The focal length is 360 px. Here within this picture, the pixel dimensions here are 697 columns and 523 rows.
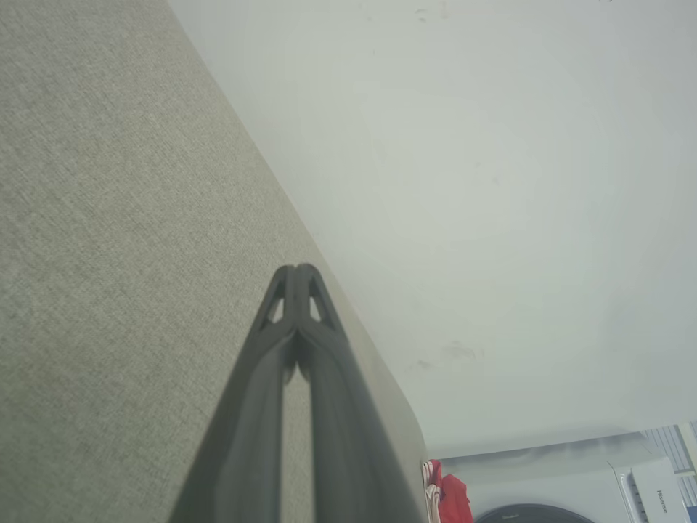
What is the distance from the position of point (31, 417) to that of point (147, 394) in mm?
52

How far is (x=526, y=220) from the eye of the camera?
711 mm

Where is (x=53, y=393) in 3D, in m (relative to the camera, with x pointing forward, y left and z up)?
(0.134, 0.122, -0.055)

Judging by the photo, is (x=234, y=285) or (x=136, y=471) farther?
(x=234, y=285)

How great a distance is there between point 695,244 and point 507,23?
59.3cm

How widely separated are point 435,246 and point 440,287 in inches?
4.29

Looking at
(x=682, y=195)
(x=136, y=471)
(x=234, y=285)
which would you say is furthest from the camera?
(x=682, y=195)

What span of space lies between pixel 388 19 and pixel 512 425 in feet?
3.637

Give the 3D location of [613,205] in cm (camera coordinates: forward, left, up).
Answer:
(69.5, -48.8, 10.3)

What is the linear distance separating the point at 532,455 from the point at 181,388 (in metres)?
1.324

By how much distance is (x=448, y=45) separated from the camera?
0.535 metres

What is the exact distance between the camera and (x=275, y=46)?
20.99 inches

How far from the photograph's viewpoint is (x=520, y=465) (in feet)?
3.856

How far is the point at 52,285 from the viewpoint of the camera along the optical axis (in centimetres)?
14.4

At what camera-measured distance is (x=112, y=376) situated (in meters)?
0.159

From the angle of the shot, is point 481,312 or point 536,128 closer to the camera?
point 536,128

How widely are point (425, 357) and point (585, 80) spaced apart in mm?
669

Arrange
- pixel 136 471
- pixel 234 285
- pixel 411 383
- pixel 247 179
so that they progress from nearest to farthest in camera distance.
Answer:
pixel 136 471
pixel 234 285
pixel 247 179
pixel 411 383

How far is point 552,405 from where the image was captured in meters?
1.043

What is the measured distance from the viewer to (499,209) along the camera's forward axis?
69.8 cm

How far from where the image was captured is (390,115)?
594 mm

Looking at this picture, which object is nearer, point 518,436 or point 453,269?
point 453,269

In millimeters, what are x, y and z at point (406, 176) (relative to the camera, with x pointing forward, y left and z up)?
(658, -105, 155)
